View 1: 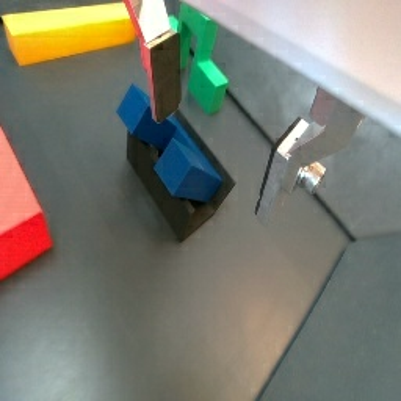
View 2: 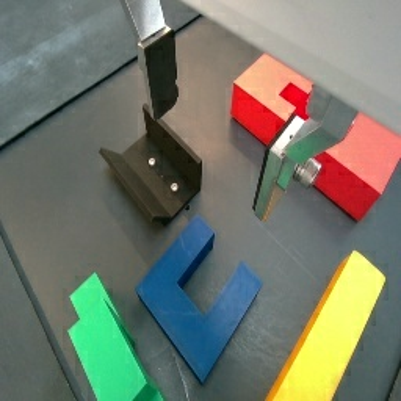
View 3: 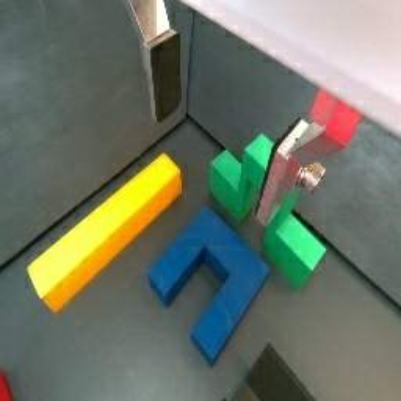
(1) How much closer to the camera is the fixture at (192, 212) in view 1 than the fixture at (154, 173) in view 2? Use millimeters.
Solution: 100 mm
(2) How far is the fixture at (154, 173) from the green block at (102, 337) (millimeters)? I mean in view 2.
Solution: 211 mm
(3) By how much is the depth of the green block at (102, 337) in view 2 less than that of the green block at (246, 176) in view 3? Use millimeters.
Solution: 107 mm
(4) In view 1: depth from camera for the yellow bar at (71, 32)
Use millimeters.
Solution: 378 mm
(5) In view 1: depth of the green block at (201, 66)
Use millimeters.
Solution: 405 mm
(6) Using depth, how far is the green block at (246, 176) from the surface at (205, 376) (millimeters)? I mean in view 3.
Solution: 170 mm
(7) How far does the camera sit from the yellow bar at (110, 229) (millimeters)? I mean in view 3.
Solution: 293 mm
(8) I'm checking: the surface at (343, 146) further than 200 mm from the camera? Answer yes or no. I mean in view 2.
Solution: yes
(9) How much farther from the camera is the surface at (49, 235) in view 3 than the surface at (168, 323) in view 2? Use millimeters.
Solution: 82 mm
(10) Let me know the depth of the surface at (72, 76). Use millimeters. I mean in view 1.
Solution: 377 mm
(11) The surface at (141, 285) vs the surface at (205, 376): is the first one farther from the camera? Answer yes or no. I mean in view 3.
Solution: yes
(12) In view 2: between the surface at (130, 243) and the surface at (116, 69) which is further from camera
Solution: the surface at (116, 69)
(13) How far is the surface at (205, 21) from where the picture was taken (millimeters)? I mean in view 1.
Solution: 367 mm
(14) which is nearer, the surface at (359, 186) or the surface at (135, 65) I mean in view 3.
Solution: the surface at (359, 186)
